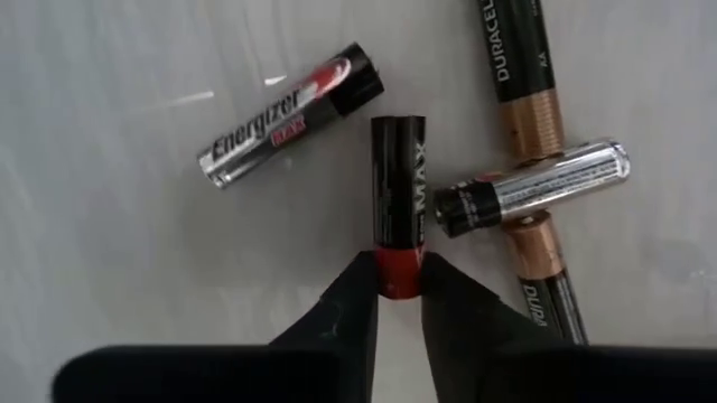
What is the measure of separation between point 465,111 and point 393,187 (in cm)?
3.1

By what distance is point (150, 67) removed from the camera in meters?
0.096

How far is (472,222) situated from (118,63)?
0.336 feet

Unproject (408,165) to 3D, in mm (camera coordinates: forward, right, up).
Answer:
(88, 11, 9)

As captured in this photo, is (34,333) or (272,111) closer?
(272,111)

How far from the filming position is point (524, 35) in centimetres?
8.4

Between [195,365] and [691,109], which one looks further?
[691,109]

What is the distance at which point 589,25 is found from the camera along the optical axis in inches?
3.74

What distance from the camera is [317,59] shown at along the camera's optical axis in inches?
3.78

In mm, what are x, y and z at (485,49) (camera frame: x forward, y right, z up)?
(95, 33, 41)

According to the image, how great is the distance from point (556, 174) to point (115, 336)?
0.138m

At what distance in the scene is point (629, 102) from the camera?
0.100 metres

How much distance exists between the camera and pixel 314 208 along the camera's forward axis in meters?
0.105

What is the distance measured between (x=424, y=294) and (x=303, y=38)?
73 millimetres

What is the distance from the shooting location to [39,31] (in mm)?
93

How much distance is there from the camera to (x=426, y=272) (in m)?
0.092

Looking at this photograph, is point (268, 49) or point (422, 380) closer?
point (268, 49)

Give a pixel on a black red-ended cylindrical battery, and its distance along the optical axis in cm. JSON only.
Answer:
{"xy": [399, 213], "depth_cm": 9.1}
